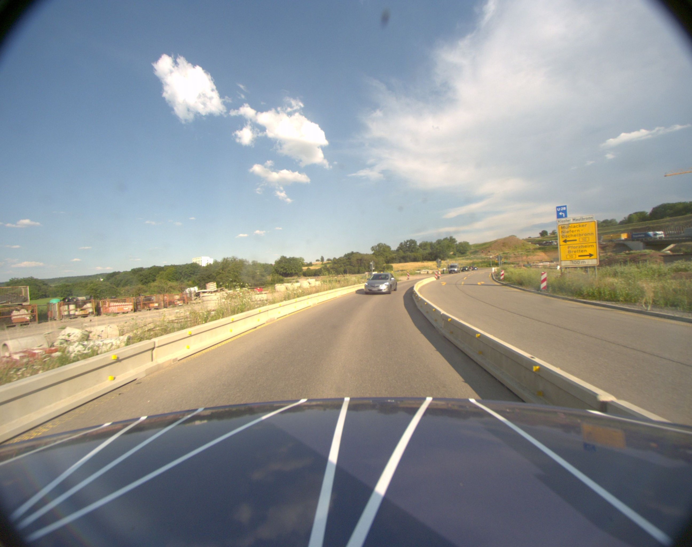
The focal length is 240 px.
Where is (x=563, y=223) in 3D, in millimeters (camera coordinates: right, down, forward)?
(15089, -3674, 16977)

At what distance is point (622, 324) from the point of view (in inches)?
279

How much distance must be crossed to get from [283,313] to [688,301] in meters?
14.4

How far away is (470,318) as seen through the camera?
8264 mm

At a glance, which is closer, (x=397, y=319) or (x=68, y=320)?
(x=397, y=319)

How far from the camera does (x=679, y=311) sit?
799 centimetres

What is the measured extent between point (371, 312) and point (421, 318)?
2204 millimetres

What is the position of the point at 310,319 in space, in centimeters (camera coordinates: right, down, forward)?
(-133, 156, 879)

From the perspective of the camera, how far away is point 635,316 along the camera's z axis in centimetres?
809

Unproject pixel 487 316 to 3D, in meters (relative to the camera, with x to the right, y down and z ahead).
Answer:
(4.99, 1.44, 8.69)

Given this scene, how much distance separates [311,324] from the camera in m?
7.87

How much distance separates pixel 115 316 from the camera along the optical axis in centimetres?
1385

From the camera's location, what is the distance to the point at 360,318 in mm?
8668

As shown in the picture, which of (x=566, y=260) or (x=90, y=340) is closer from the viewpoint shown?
(x=90, y=340)

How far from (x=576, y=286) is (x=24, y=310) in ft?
94.8

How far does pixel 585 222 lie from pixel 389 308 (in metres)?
16.1

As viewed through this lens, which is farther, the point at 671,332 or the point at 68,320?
the point at 68,320

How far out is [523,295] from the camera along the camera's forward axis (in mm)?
14431

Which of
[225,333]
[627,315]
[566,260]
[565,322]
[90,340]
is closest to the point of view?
[225,333]

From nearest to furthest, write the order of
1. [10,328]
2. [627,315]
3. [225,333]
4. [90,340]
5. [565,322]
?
1. [225,333]
2. [90,340]
3. [565,322]
4. [627,315]
5. [10,328]

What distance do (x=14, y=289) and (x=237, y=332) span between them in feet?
49.0

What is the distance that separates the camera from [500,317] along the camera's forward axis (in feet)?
28.1

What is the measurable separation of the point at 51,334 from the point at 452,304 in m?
17.0
